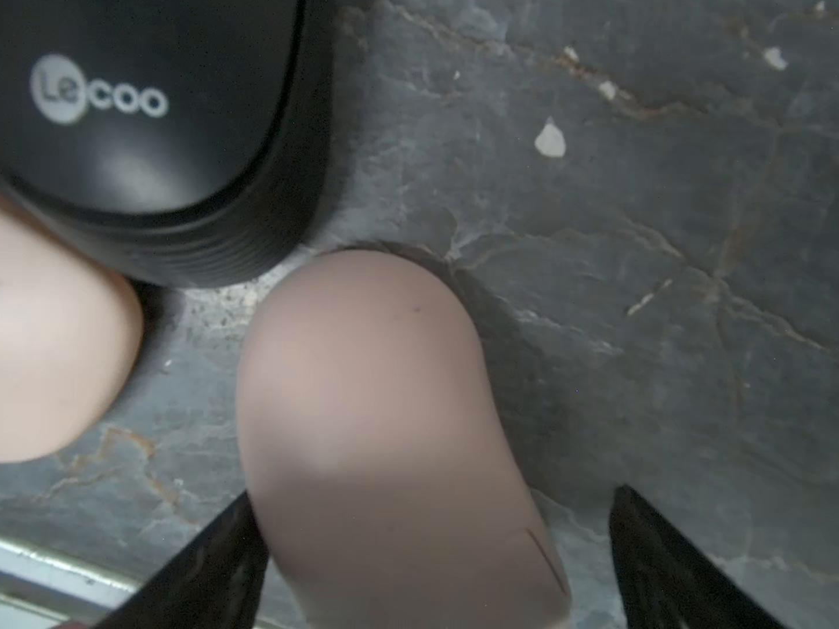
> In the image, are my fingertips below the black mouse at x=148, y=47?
yes
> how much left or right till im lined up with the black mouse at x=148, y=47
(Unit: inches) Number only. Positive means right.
-1.9
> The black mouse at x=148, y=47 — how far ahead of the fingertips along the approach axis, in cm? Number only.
0.8
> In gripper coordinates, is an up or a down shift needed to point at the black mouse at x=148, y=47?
up
